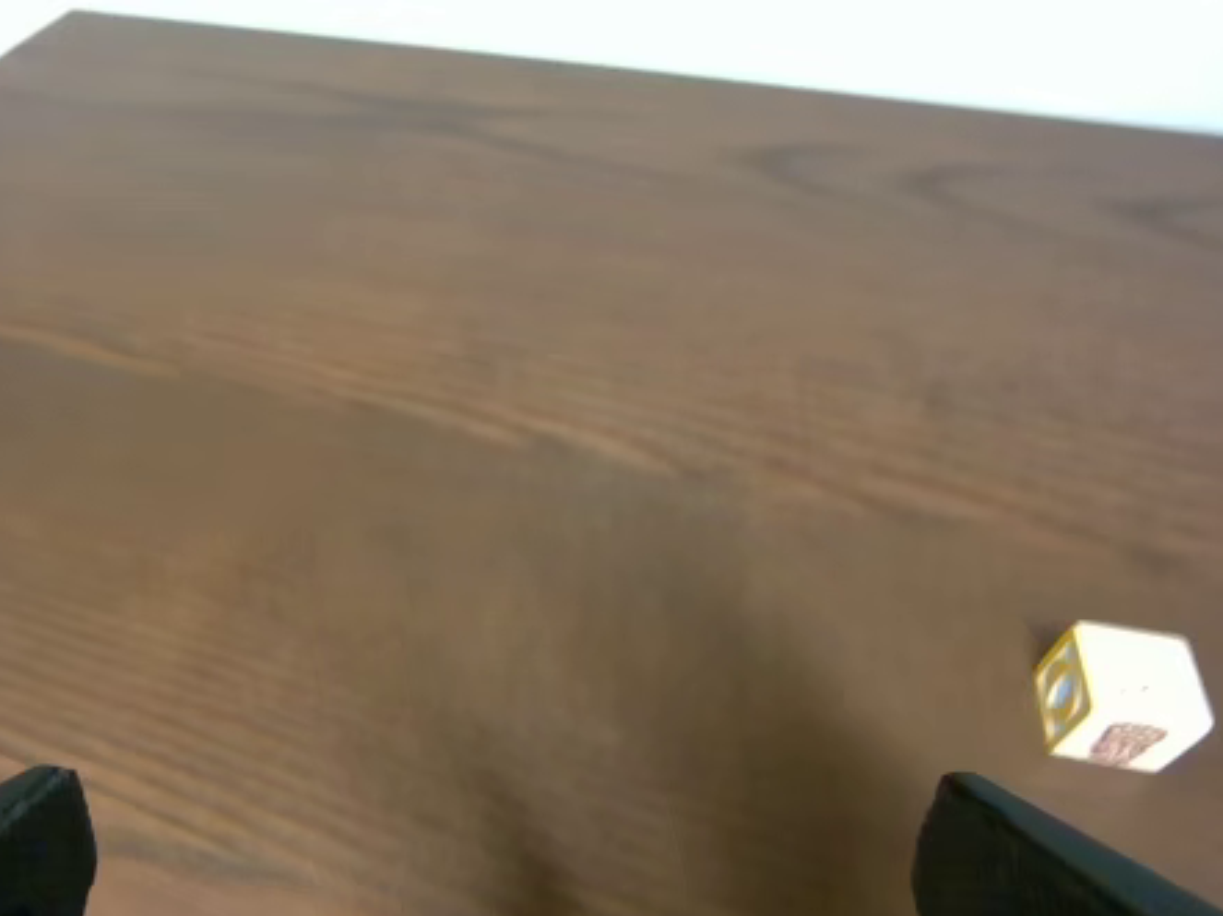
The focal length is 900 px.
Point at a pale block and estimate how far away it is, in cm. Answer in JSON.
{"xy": [1124, 690], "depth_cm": 25.1}
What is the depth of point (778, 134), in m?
0.52
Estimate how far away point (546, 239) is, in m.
0.46
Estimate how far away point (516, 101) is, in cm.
55.6
